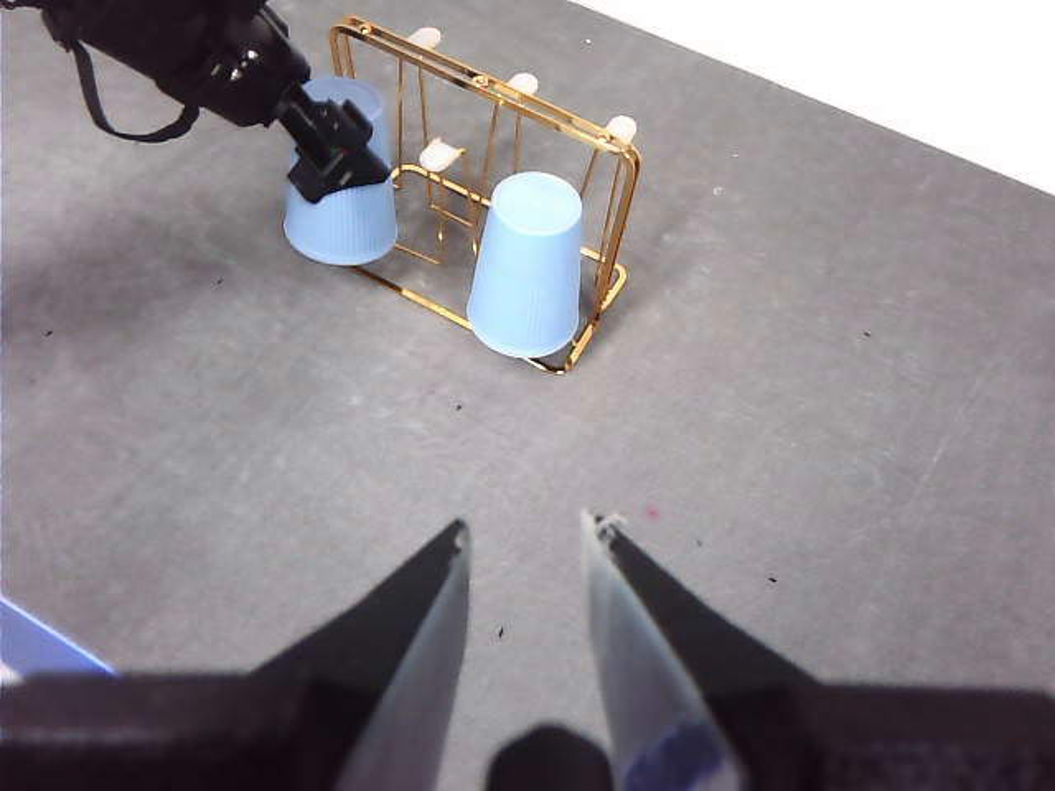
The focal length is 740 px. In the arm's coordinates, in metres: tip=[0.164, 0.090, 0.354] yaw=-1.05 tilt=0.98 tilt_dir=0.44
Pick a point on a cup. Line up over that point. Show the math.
Cup: at (521, 312)
Where the gripper would land: (452, 787)
Error right in the image: about 0.021 m
Error up in the image: about 0.267 m
Image right, in the arm's axes = (cos(yaw), sin(yaw)) = (cos(-1.05), sin(-1.05)) = (0.498, -0.867)
Image up, in the arm's axes = (-sin(yaw), cos(yaw)) = (0.867, 0.498)
Move = error right * image right + error up * image up = 0.021 * (0.498, -0.867) + 0.267 * (0.867, 0.498) = (0.242, 0.115) m
New position = tip + move = (0.164, 0.090) + (0.242, 0.115) = (0.406, 0.205) m
Distance to move = sqrt(0.242^2 + 0.115^2) = 0.268 m
Lined up to begin with (within 0.02 m)? 0.268 >= 0.02, so no
